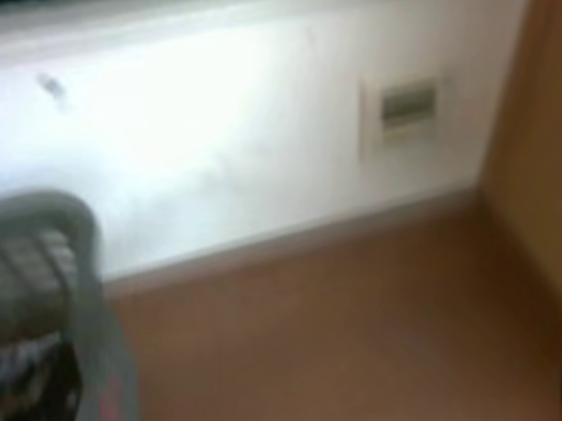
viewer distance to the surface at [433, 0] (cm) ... 51
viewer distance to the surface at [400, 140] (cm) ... 65
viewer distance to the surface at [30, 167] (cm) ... 55
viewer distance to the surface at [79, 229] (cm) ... 46
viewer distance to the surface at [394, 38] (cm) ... 53
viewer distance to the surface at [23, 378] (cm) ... 8
